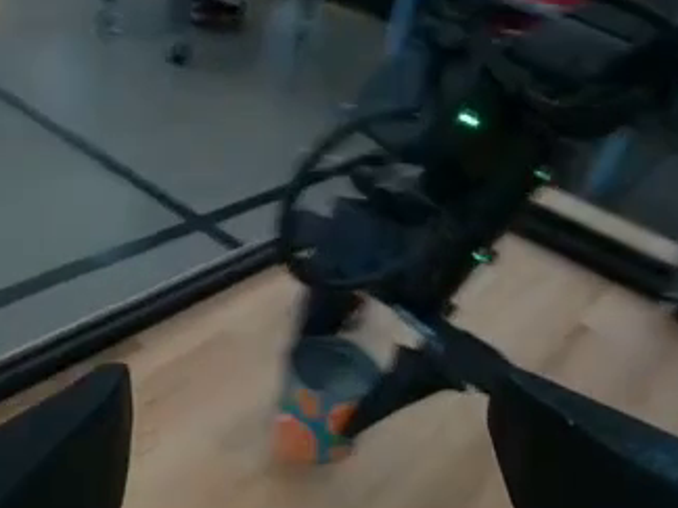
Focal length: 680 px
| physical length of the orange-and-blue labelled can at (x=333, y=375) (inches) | 4 |
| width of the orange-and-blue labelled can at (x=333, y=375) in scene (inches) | 2 |
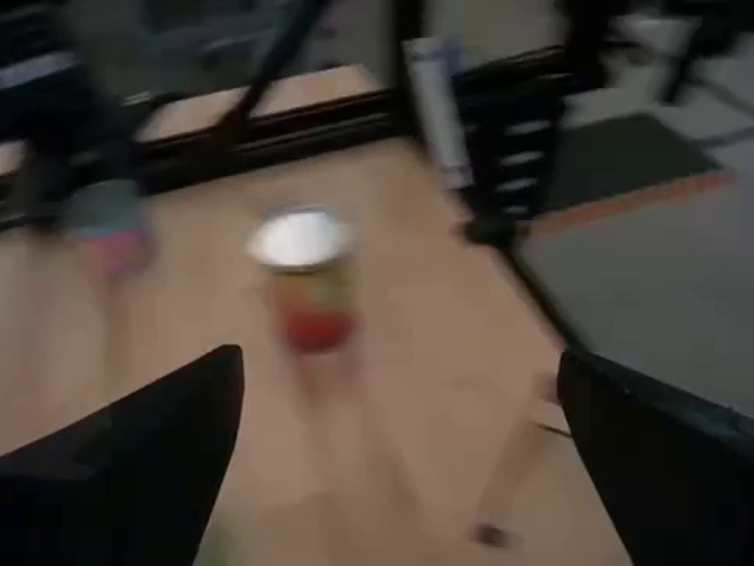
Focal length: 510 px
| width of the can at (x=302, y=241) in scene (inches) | 2 |
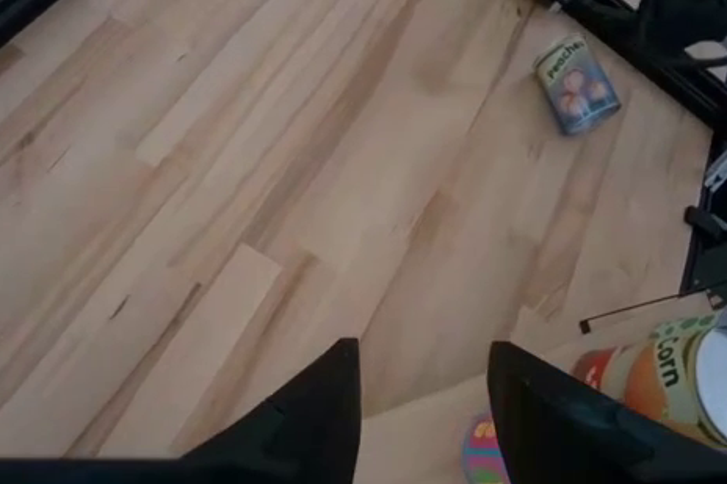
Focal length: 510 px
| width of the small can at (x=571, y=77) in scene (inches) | 3 |
